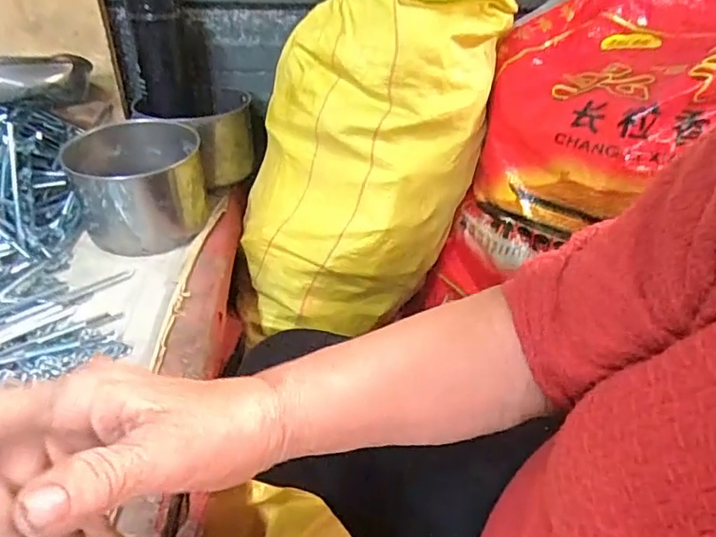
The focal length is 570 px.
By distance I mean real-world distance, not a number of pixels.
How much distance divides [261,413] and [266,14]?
555mm

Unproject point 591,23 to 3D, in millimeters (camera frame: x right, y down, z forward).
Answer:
(277, -291, 673)

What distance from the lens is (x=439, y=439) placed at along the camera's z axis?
355 mm

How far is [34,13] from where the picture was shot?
62.0 cm

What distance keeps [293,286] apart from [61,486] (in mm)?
439

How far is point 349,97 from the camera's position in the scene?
56.5cm

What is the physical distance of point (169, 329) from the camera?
49.6 centimetres

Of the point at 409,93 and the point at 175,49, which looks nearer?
the point at 409,93

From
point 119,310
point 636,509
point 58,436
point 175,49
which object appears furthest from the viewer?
point 175,49

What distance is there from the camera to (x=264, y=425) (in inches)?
10.54

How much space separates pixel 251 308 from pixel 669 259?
19.09 inches

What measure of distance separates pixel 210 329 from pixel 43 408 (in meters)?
0.28

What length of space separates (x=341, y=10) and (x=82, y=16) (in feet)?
0.99

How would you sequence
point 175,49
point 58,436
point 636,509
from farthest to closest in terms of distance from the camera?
point 175,49 → point 58,436 → point 636,509

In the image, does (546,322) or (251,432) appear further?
(546,322)

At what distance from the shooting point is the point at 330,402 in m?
0.30

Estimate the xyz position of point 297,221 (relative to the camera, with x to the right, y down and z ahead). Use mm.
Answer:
(-66, -51, 617)

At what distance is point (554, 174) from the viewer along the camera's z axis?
0.57m

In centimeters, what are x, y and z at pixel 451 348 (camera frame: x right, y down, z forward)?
(5.6, 4.8, 33.9)

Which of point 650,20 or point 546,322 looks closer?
point 546,322

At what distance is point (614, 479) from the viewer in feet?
0.73

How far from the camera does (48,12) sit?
62.0 centimetres

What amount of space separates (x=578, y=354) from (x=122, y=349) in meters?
0.36
